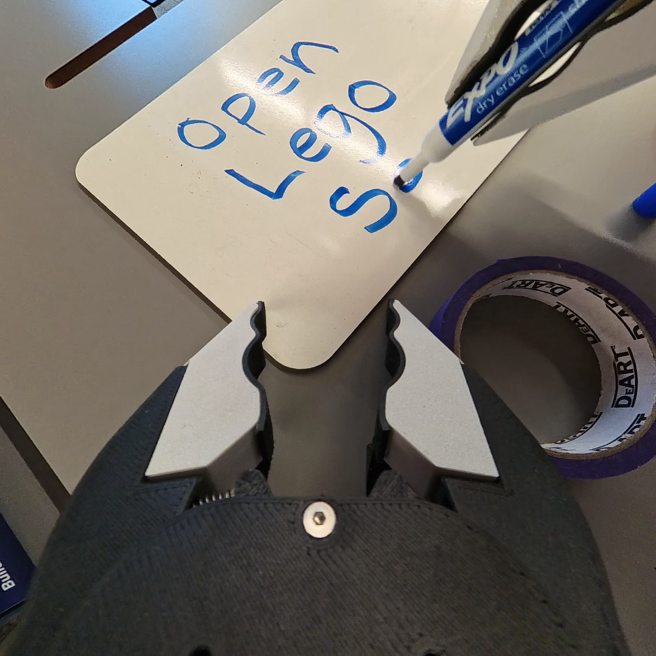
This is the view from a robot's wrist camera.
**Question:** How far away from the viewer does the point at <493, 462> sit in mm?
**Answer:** Roughly 63 mm.

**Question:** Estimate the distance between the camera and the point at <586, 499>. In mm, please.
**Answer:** Roughly 122 mm.

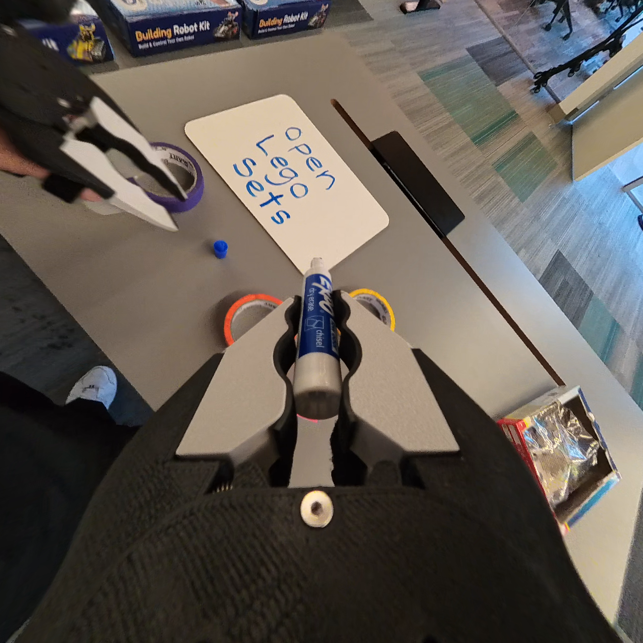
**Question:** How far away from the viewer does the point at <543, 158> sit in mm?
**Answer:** Roughly 2448 mm.

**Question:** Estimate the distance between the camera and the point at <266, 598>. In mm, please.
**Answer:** Roughly 40 mm.

